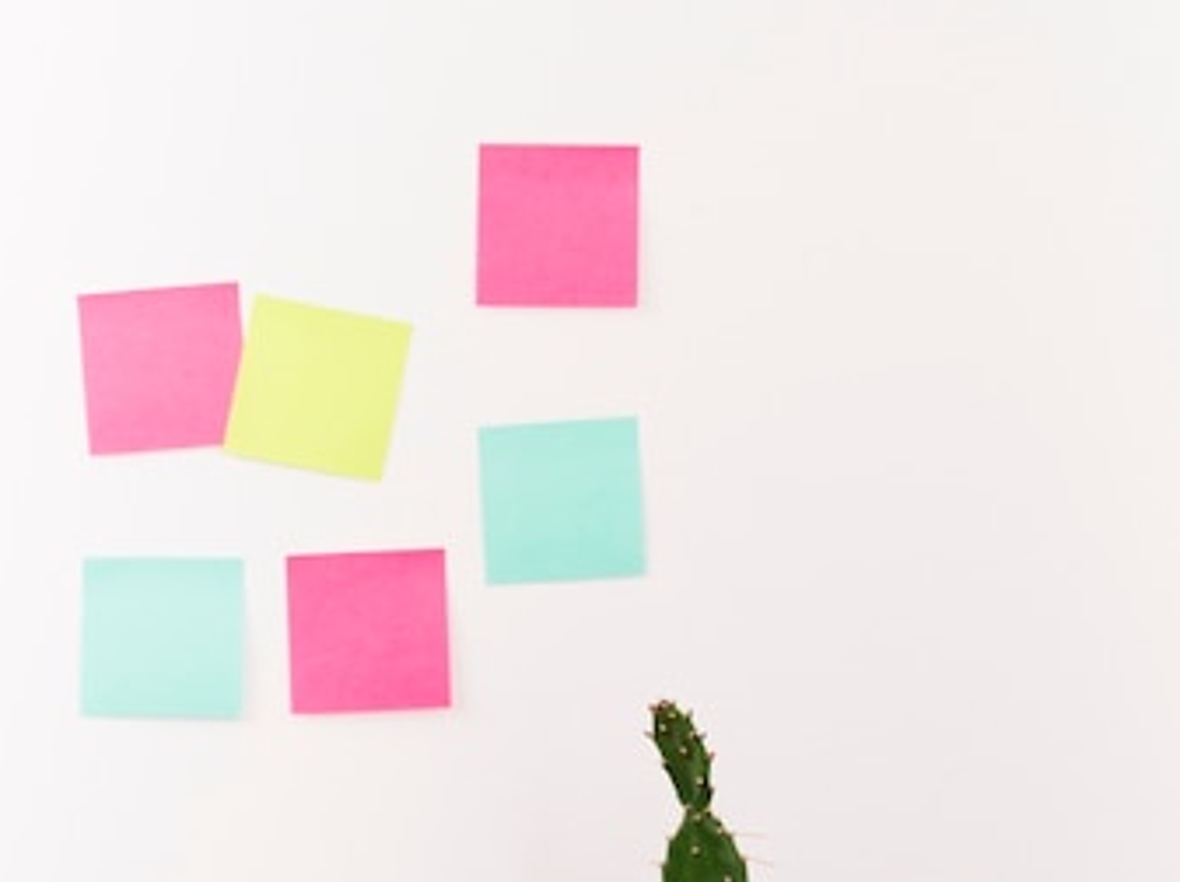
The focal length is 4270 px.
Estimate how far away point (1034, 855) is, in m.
1.40
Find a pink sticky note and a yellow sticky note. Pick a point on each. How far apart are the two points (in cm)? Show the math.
Pink sticky note: pixel (365, 631), depth ≈ 139.0 cm
Yellow sticky note: pixel (316, 386), depth ≈ 138.8 cm
Difference in the image plane ≈ 8.1 cm
Depth difference = 139.0 - 138.8 = 0.2 cm
Straight-line distance = √(difference in the image plane² + depth difference²) = √(8.1² + 0.2²) = 8.1 cm
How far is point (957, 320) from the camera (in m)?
1.40
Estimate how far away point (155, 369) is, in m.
1.39
